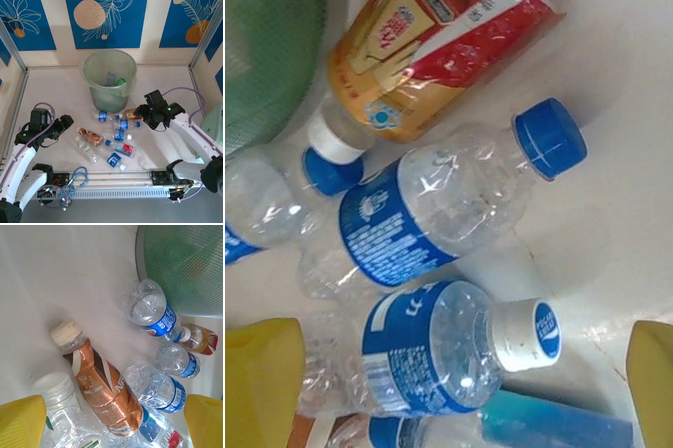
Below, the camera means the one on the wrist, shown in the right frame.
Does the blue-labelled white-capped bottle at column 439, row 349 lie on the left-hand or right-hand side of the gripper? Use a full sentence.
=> In the photo, the blue-labelled white-capped bottle at column 439, row 349 is found to the left of the gripper.
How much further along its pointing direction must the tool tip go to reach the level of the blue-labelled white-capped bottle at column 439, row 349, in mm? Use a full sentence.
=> Depth-wise, along the approach, the blue-labelled white-capped bottle at column 439, row 349 lies in front of the fingers by 82mm.
